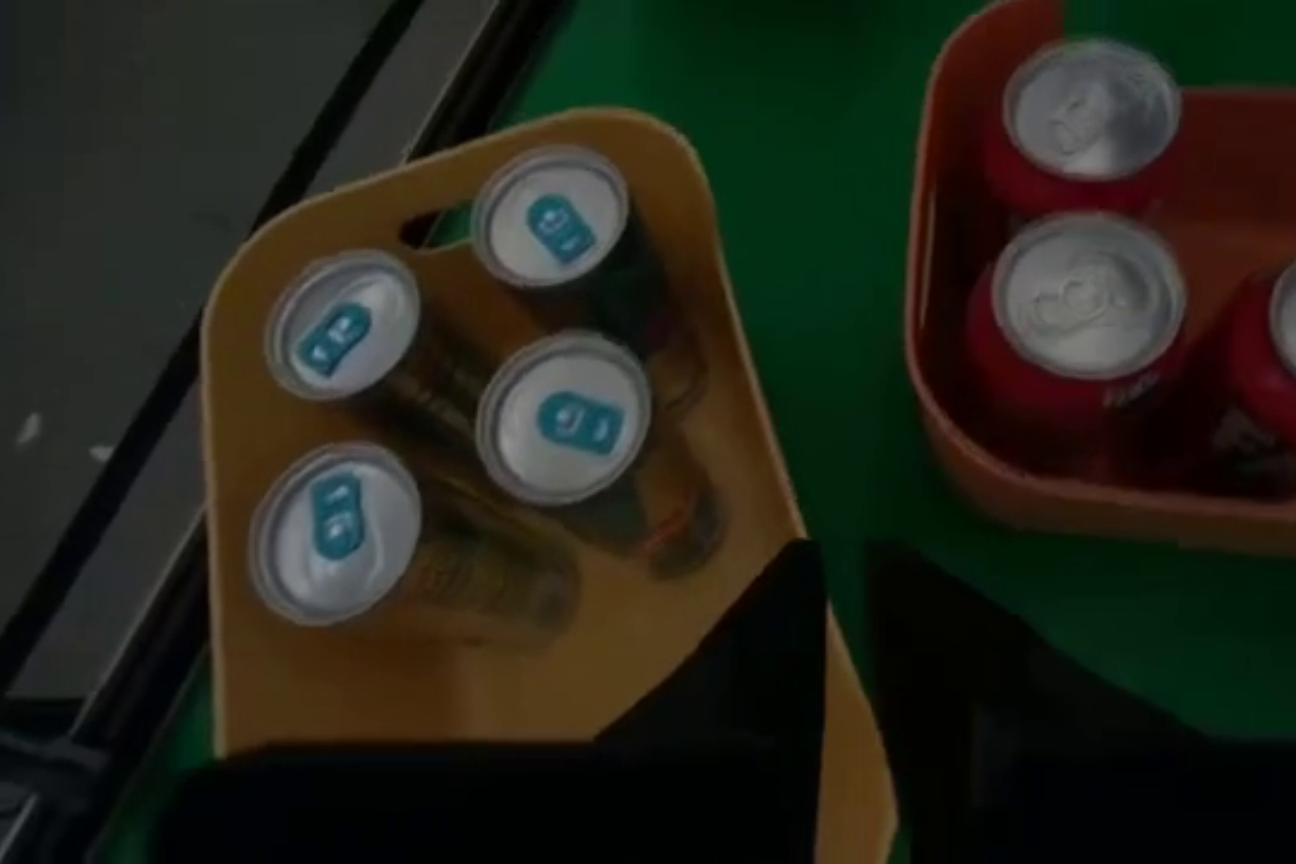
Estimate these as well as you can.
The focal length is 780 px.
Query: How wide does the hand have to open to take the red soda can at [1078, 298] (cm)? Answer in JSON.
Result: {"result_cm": 7.0}
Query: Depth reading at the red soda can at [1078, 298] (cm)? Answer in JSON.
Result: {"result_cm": 23.2}
